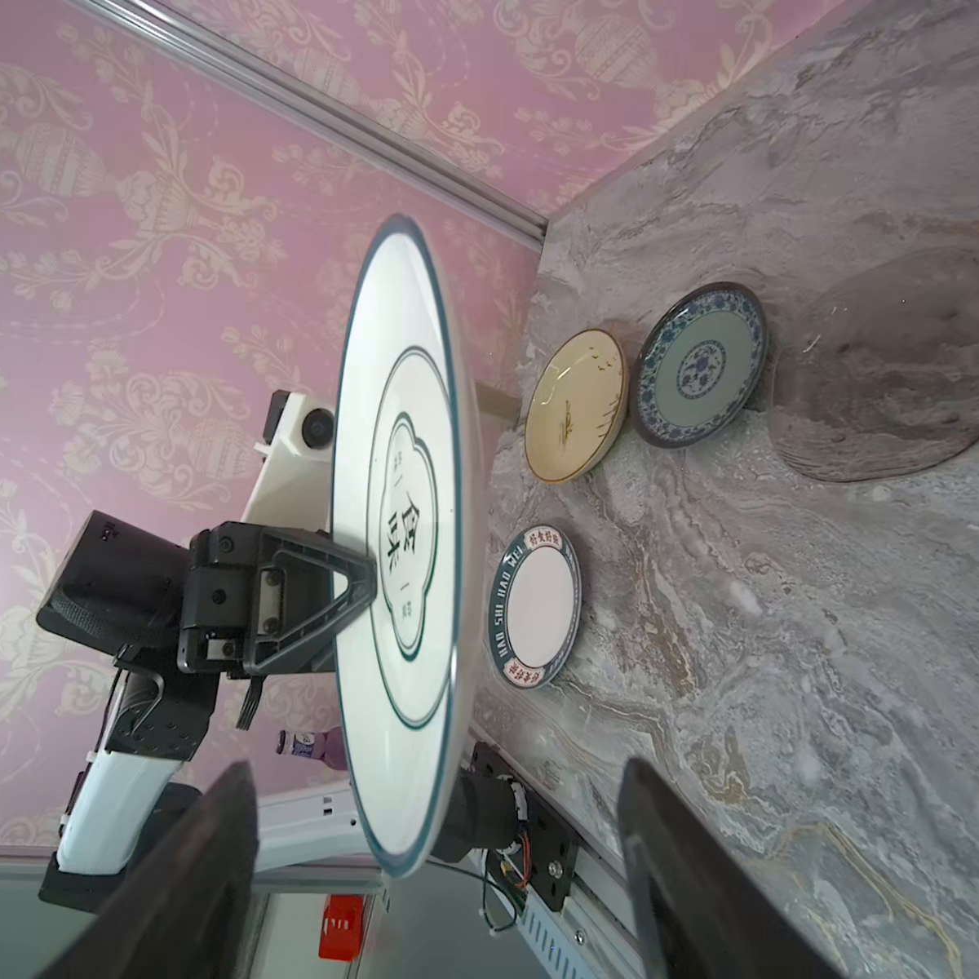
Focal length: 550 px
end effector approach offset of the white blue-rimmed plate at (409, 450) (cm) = 11.6
